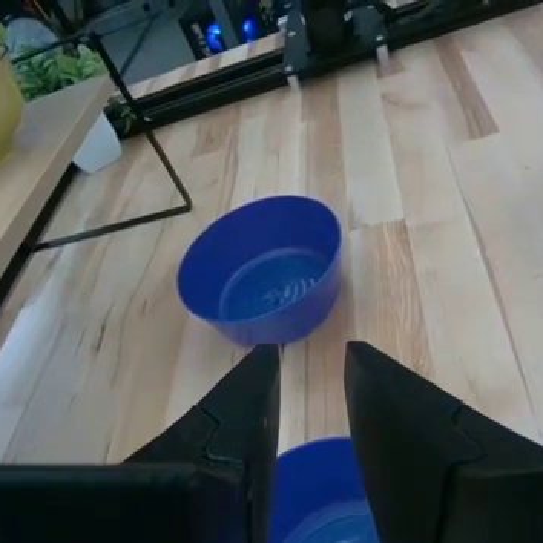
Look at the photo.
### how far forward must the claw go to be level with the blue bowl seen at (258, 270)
11.1 inches

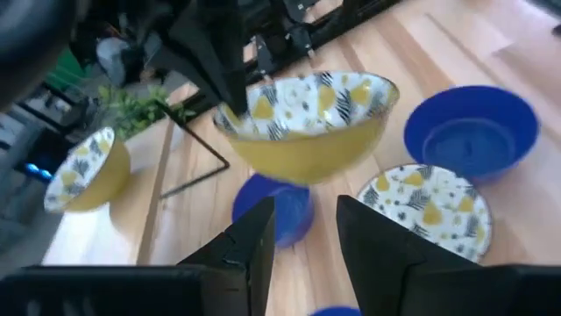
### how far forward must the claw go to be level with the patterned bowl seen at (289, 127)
5.8 inches

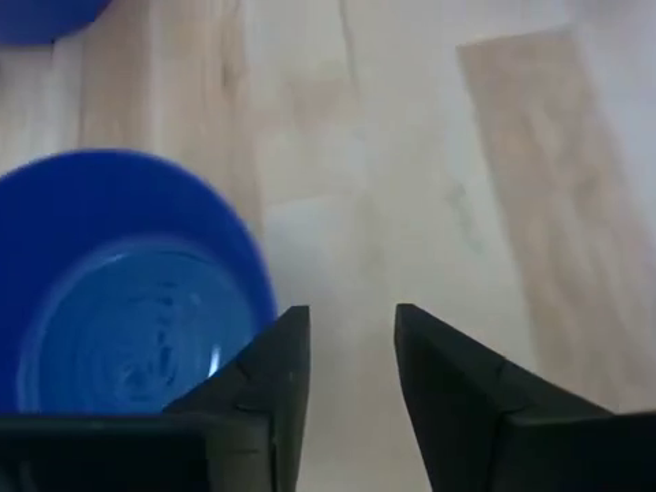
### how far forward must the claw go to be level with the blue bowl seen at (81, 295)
2.4 inches

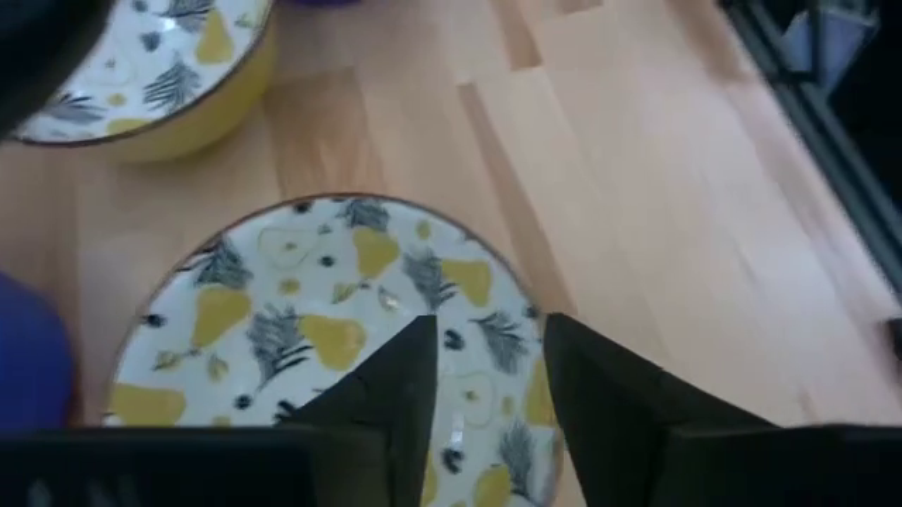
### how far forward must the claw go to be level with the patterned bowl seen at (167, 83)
5.0 inches

